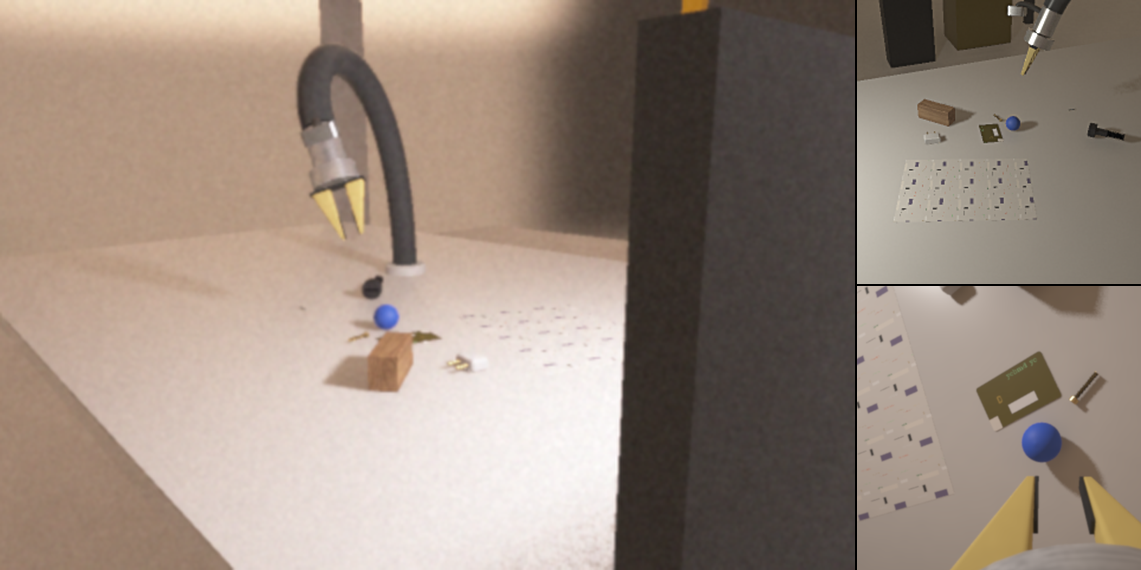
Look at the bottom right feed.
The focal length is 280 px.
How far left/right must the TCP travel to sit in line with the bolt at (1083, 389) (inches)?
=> From here, 1.3 in right.
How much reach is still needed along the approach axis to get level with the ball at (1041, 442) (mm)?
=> 111 mm ahead.
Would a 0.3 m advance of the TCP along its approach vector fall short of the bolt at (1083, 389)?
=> No
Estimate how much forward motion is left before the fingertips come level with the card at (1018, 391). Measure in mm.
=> 172 mm forward.
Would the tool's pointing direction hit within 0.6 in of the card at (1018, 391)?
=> No
